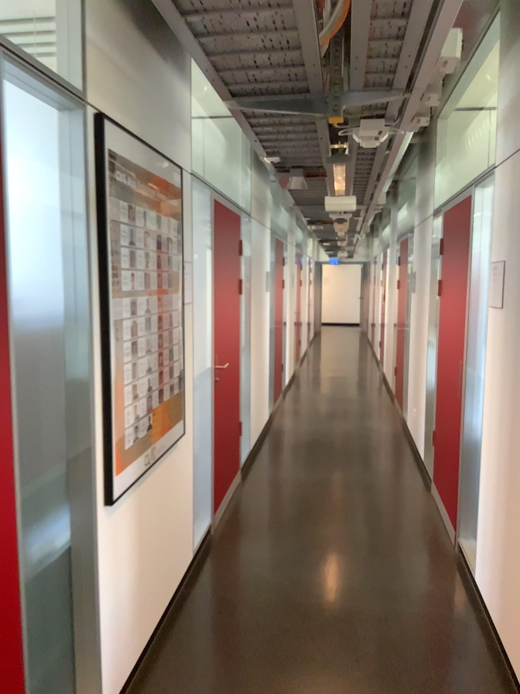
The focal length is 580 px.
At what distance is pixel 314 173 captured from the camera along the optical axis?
404 centimetres

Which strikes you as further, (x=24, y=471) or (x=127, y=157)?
(x=127, y=157)

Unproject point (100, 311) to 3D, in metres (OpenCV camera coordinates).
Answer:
(-0.53, -0.09, 1.95)

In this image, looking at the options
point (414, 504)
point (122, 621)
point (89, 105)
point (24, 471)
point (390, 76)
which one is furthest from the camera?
point (414, 504)

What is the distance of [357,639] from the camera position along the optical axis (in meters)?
2.61

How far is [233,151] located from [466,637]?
123 inches

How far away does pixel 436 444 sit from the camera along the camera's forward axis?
4340 mm

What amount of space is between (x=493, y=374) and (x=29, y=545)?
209 cm

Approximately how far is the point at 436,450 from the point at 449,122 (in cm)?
235

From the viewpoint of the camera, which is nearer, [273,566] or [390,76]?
[390,76]

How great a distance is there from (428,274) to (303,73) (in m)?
2.84

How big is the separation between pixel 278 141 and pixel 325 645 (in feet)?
7.94

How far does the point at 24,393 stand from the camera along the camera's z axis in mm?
1646

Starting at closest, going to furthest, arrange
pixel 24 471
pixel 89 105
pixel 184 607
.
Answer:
1. pixel 24 471
2. pixel 89 105
3. pixel 184 607

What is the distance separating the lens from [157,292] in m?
2.42

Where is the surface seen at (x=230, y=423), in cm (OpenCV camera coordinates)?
(-21, 62, 436)

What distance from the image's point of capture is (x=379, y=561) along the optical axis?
333cm

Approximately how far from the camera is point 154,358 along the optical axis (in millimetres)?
2408

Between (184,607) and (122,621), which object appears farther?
(184,607)

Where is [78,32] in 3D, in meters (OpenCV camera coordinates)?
(-0.55, -0.93, 1.77)

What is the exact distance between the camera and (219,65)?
6.52 ft

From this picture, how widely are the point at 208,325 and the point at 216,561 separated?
1.38 meters

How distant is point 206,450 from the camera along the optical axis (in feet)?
11.5
